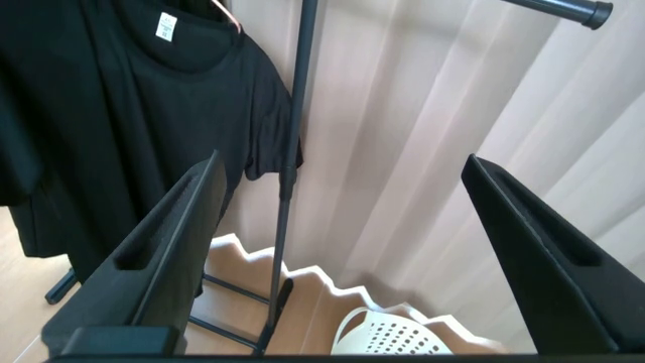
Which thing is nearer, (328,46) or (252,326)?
(328,46)

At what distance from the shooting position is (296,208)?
1.07 meters

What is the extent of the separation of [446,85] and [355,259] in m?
0.70

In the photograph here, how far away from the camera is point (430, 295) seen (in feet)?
3.88

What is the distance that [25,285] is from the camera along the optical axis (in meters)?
1.11

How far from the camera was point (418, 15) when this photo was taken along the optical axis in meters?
0.62

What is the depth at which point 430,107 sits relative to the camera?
28.80 inches

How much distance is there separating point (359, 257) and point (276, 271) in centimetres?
36.8

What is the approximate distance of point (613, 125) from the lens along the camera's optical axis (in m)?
0.63

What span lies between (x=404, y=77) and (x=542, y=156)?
35.9 centimetres

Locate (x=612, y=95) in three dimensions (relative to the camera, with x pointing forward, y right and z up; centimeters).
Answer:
(60.3, 54.4, 16.3)

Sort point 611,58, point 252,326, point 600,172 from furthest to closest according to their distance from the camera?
1. point 252,326
2. point 600,172
3. point 611,58

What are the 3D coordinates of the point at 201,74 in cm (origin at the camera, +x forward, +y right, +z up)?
(61.3, -23.1, 20.5)

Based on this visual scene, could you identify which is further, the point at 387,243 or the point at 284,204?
the point at 387,243

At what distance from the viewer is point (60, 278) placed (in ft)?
3.76

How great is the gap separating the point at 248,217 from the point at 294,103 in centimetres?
77.1

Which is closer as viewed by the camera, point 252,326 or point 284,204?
point 284,204

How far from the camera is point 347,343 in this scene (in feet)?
3.24

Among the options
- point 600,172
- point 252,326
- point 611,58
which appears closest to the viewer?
point 611,58

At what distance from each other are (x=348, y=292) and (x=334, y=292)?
0.06 meters

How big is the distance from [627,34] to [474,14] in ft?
0.81

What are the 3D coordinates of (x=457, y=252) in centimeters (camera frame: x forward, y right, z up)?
(99.5, 41.4, -21.6)

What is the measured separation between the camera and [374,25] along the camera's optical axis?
649mm
